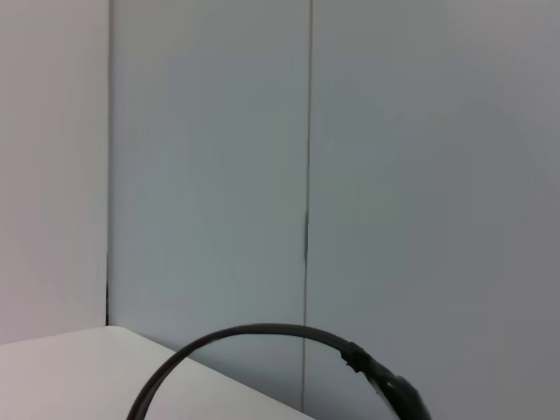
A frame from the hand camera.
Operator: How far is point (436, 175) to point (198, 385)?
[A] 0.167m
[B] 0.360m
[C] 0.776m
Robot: B
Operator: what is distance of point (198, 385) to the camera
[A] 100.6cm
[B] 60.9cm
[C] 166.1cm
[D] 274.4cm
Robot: B
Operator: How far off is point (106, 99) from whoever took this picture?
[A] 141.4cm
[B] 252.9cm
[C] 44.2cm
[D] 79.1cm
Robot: D
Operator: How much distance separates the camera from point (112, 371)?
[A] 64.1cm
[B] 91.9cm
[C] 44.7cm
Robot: A
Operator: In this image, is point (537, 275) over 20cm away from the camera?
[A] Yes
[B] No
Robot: A
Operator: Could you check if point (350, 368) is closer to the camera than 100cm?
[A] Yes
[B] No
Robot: A
